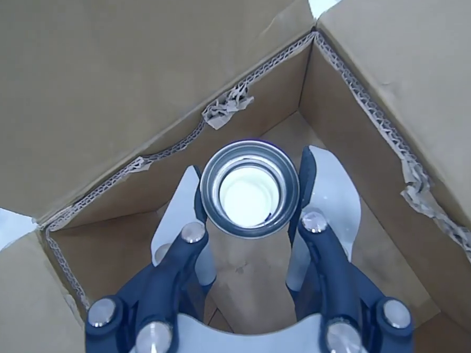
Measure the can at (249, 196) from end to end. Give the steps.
Actual span ≈ 4.0 cm
Endpoints: (249, 139), (249, 238)
Span in pixels = 238 − 139 = 99 px
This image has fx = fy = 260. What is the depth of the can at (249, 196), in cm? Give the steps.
Depth = focal length × actual span / span in pixels = 260 × 4.0 / 99 = 10.5 cm
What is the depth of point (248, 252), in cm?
29.9
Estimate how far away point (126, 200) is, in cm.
21.8
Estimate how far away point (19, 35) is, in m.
0.10
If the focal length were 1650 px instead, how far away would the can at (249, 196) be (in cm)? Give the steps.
Depth = focal length × actual span / span in pixels = 1650 × 4.0 / 99 = 66.7 cm
